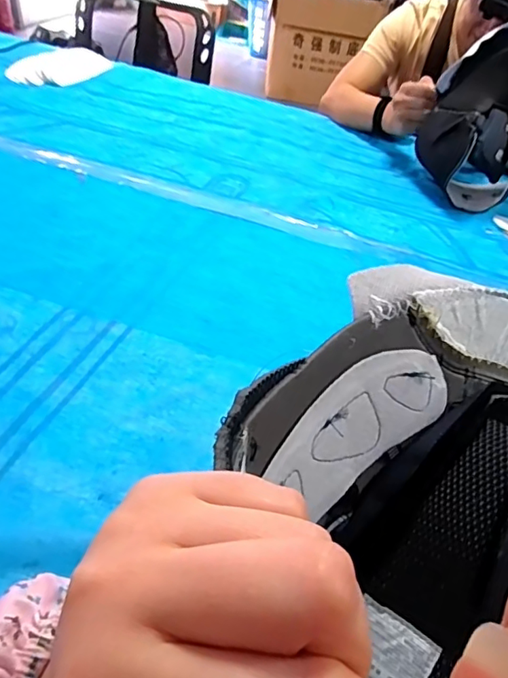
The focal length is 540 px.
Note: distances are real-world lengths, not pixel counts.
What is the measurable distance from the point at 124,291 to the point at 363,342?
0.424m

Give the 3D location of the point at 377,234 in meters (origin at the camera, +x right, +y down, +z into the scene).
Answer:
(0.180, -0.150, 0.791)

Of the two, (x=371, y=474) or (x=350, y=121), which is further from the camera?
(x=350, y=121)

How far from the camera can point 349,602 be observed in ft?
0.301

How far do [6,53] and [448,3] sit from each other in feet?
3.002

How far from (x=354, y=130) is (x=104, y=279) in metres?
0.683

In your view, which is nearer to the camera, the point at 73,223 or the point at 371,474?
the point at 371,474

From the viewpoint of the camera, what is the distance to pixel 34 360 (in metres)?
0.534

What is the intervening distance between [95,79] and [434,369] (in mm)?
1082

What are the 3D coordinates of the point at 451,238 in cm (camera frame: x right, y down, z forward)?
(29.6, -14.9, 81.0)

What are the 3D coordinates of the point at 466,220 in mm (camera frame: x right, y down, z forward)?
(333, -184, 853)

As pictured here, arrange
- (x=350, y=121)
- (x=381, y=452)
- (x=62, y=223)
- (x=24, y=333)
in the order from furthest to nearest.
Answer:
(x=350, y=121), (x=62, y=223), (x=24, y=333), (x=381, y=452)

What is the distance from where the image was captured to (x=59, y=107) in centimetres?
101.9

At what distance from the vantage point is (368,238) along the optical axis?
2.559 ft

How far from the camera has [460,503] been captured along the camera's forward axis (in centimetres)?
25.6

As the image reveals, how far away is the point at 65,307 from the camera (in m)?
0.594

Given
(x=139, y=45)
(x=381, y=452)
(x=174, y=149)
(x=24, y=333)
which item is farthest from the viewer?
(x=139, y=45)

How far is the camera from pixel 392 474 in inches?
10.48

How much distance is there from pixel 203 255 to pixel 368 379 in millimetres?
470

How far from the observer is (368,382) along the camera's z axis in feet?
0.832

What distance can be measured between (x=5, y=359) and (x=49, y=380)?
54mm

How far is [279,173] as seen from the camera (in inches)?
35.52

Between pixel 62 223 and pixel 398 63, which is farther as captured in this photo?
pixel 398 63
